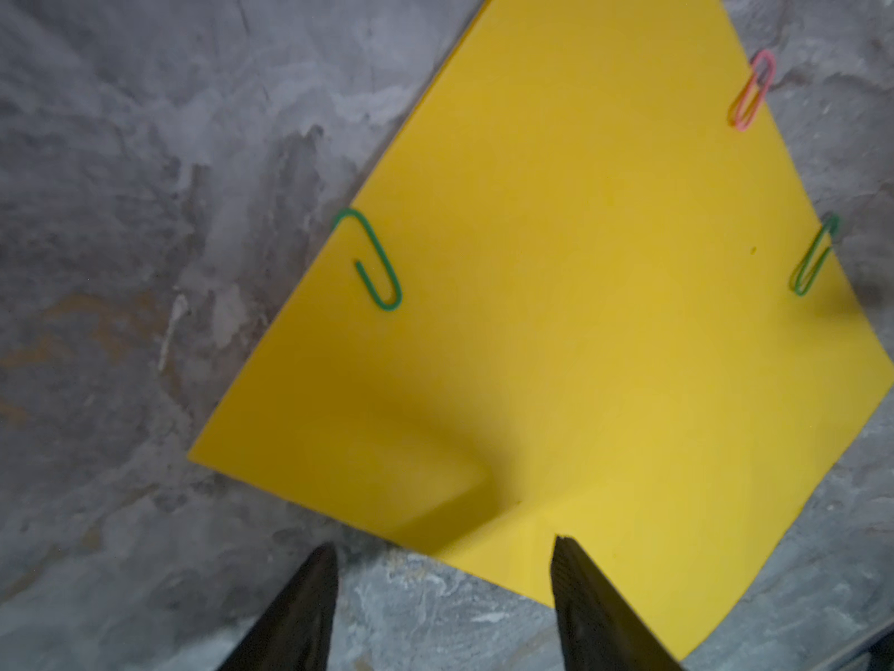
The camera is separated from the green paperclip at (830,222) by 12.4 centimetres.
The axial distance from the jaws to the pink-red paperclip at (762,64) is 5.9 centimetres.
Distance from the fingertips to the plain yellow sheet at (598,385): 6.1 centimetres.
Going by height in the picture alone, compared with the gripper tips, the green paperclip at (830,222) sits higher.
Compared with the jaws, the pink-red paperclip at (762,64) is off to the right.
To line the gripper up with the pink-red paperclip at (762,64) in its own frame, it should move 8.5 centimetres right and 10.5 centimetres up.
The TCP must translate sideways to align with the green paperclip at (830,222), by 12.7 centimetres right.
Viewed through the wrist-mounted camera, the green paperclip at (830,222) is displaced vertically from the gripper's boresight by 6.5 centimetres up.
